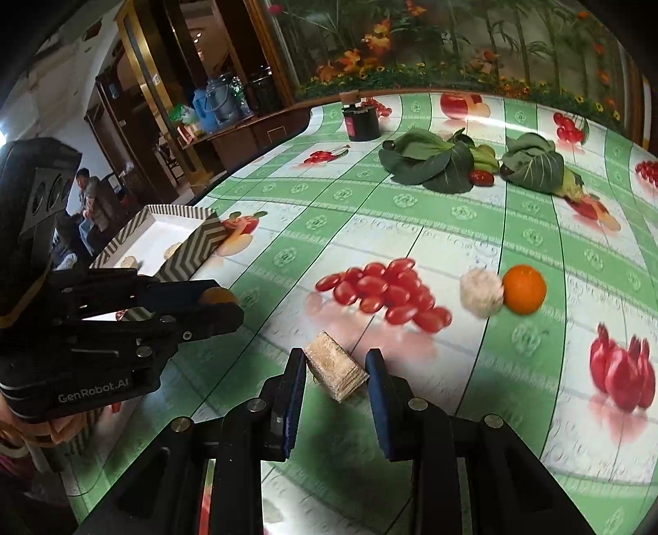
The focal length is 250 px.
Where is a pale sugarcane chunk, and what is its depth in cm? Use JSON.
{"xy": [335, 368], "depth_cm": 10.7}
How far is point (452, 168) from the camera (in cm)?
22.4
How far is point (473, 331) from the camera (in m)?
0.132
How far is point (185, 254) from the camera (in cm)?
22.5
